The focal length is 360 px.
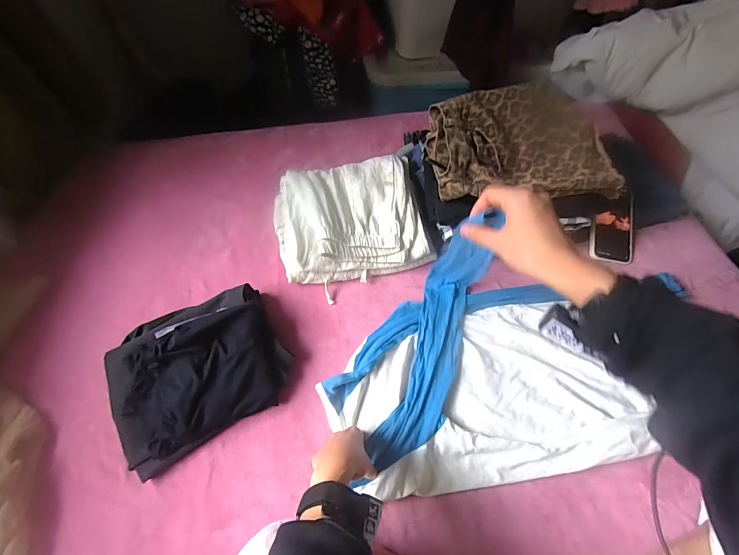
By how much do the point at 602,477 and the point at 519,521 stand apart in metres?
0.136

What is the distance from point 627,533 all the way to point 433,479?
25.8cm

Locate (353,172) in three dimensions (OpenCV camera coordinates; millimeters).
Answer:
(-32, -208, 723)

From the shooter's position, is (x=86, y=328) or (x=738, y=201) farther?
(x=738, y=201)

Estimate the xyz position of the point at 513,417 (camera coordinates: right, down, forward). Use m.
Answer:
(0.220, 0.214, 0.556)

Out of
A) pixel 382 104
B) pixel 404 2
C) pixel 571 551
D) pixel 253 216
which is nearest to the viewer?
pixel 571 551

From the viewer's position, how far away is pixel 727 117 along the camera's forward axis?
3.246 ft

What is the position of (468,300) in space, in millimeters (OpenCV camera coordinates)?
(175, 41, 642)

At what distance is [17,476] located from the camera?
0.497 m

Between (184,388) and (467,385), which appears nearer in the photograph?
(184,388)

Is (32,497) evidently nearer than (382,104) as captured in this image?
Yes

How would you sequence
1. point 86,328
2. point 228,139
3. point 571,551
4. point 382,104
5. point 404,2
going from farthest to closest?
point 382,104
point 404,2
point 228,139
point 86,328
point 571,551

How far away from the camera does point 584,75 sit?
106.3 centimetres

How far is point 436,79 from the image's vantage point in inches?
42.65

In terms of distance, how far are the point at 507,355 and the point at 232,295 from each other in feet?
1.528

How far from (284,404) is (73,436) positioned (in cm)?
31.4

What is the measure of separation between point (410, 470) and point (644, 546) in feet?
1.021

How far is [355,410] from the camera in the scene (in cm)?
56.0

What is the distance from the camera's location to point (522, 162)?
622 millimetres

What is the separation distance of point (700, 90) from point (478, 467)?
3.901 ft

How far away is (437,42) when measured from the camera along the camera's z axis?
105.3cm

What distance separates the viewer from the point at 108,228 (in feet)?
2.417

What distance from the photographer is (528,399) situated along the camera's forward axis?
57.0cm
